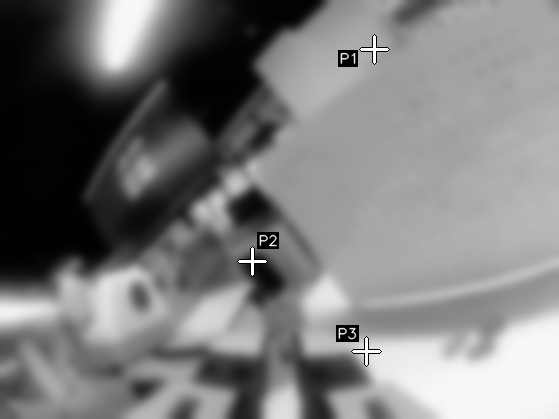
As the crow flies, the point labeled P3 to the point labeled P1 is 2.81 m.
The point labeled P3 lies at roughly 0.33 m from the camera.
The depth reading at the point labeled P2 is 2.68 m.
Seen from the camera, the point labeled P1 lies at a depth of 1.96 m.
